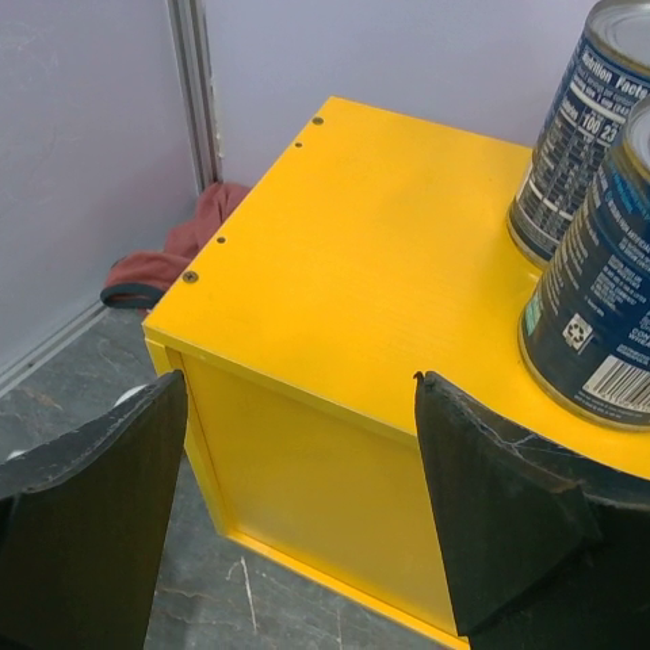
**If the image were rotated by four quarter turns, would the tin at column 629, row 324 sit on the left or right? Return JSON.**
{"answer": "right"}

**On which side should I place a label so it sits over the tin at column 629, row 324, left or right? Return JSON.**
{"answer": "right"}

